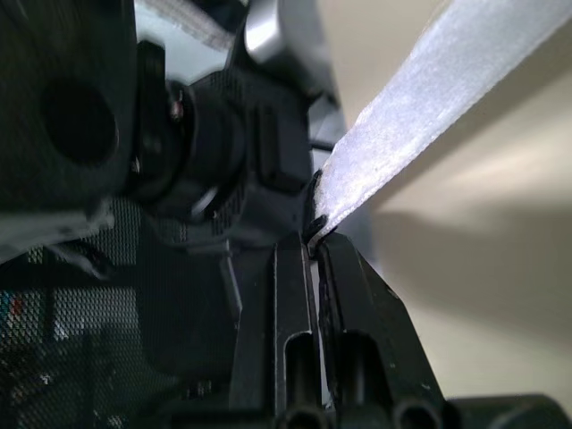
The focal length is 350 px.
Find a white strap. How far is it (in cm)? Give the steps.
Position in the image: (421, 107)
Endpoints: (400, 66), (452, 124)
Span in the image = sqrt((452 - 400)^2 + (124 - 66)^2) = 78 px
Actual span ≈ 2.1 cm
Distance = focal length * actual span / span in the image = 350 * 2.1 / 78 = 9.4 cm
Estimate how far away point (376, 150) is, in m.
0.092
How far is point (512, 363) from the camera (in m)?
0.083
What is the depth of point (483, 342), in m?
0.088
